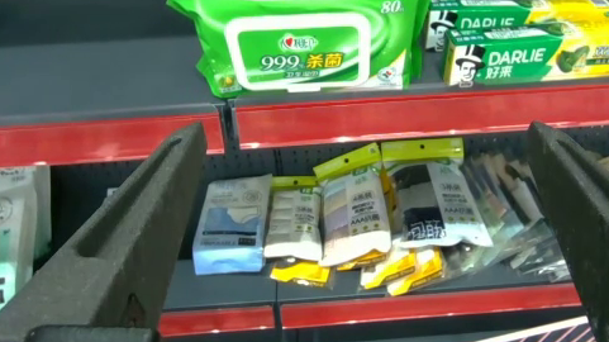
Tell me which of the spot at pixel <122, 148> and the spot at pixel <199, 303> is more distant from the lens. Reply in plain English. The spot at pixel <199, 303> is more distant.
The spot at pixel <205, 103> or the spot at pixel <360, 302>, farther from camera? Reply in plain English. The spot at pixel <360, 302> is further away.
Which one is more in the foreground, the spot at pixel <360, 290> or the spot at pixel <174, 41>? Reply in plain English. Closer: the spot at pixel <174, 41>
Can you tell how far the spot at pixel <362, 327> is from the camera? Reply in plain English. Around 82.6 cm.
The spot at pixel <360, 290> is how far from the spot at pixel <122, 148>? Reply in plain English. About 46.9 cm, straight-line.
